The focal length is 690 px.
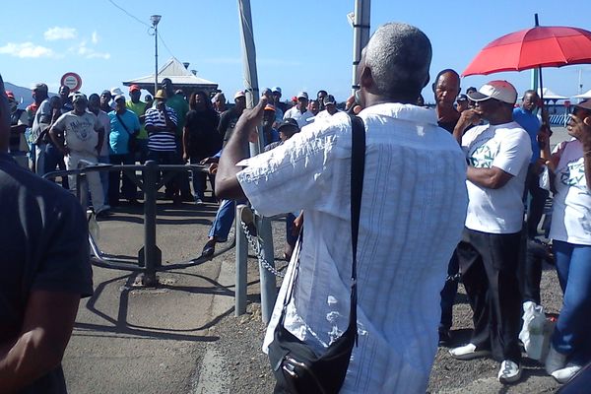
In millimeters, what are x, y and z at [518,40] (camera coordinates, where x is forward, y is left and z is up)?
(5672, -1846, 1292)

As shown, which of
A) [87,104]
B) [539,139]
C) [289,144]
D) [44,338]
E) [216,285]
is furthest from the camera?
[87,104]

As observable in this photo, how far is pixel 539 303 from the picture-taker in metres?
5.47

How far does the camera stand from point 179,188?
11.6m

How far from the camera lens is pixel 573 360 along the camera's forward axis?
14.6 feet

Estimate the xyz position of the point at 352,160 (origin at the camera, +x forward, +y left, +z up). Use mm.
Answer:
(2014, -166, 109)

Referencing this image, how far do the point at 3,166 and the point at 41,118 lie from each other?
34.8 ft

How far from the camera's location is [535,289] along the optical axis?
536cm

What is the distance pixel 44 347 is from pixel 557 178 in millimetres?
3689

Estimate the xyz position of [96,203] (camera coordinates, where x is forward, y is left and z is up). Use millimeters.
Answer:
(10055, 2926, -94)

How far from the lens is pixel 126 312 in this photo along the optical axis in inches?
226

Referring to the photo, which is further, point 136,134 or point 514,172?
point 136,134

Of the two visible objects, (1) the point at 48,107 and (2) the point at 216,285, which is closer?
(2) the point at 216,285

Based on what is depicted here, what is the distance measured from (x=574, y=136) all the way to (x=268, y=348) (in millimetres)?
2801

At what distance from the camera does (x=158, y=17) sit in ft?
84.3

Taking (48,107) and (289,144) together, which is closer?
(289,144)

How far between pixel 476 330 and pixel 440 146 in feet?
10.0

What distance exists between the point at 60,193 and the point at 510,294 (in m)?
3.48

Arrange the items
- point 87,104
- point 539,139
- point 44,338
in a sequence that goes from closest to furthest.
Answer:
point 44,338
point 539,139
point 87,104

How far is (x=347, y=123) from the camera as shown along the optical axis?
6.61ft

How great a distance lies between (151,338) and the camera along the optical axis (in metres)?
5.19

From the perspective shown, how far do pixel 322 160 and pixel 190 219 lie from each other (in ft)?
27.2

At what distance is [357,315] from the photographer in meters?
2.09
